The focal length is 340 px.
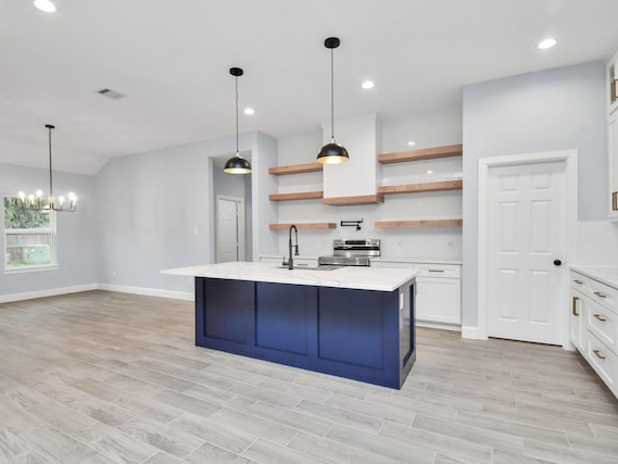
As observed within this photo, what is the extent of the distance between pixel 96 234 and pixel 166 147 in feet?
9.25

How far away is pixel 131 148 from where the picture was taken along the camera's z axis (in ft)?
21.0

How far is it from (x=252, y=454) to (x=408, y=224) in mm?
3587

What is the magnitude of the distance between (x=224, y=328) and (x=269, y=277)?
105 cm

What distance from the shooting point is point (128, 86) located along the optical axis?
3.77 meters

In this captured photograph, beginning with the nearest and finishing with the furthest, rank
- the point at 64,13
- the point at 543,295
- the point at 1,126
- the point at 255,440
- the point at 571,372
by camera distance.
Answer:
the point at 255,440, the point at 64,13, the point at 571,372, the point at 543,295, the point at 1,126

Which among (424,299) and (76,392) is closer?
(76,392)

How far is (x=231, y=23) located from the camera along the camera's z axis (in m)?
2.70

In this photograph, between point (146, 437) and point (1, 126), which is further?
point (1, 126)

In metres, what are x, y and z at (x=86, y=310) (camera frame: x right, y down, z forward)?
(-3.59, 1.26, 5.38)

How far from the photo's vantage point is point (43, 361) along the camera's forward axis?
10.6 feet

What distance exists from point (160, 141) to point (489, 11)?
5.25m

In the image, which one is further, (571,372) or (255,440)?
(571,372)

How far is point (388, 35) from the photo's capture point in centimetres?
292

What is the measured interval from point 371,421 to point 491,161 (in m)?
2.96

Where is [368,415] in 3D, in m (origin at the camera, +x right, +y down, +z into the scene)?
(0.39, 1.22, 2.28)

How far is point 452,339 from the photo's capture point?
3.89 meters

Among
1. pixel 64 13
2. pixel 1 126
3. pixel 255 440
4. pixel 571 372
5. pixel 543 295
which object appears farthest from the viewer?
pixel 1 126

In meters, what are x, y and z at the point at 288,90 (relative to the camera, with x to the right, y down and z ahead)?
(-0.24, -1.65, 3.98)

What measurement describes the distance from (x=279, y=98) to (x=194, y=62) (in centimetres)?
118

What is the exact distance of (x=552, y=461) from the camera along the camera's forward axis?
1.85m

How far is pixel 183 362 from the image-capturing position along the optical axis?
3.20 meters

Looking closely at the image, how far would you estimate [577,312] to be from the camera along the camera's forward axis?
3.30 metres
